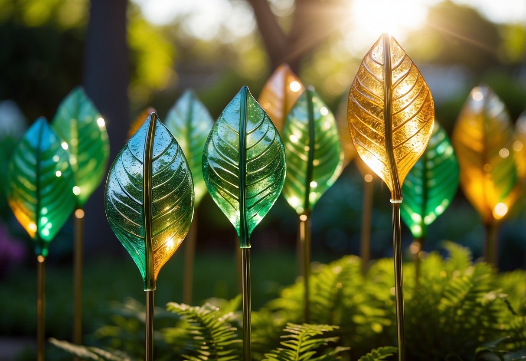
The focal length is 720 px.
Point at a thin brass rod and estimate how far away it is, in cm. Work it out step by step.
Position in the image: (77, 277)
Edges: (76, 359), (78, 208)
Size in pixels = √((78 - 76)² + (359 - 208)²) = 151 px
Real size ≈ 24.5 cm
Depth = focal length × real size / size in pixels = 720 × 24.5 / 151 = 116.8 cm
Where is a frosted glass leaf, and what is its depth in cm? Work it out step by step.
Position in the image: (150, 198)
Edges: (148, 289), (153, 113)
Size in pixels = √((153 - 148)² + (289 - 113)²) = 176 px
Real size ≈ 21.7 cm
Depth = focal length × real size / size in pixels = 720 × 21.7 / 176 = 88.8 cm
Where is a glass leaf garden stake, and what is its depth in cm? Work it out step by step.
Position in the image: (85, 172)
Edges: (79, 343), (81, 88)
Size in pixels = √((81 - 79)² + (343 - 88)²) = 255 px
Real size ≈ 41.2 cm
Depth = focal length × real size / size in pixels = 720 × 41.2 / 255 = 116.3 cm
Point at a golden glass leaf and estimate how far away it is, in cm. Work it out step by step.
Position in the image: (390, 113)
Edges: (385, 34), (394, 201)
Size in pixels = √((394 - 385)² + (201 - 34)²) = 167 px
Real size ≈ 21.1 cm
Depth = focal length × real size / size in pixels = 720 × 21.1 / 167 = 91.0 cm
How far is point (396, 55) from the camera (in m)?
0.896
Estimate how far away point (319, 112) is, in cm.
105.1
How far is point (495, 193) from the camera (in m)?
1.212
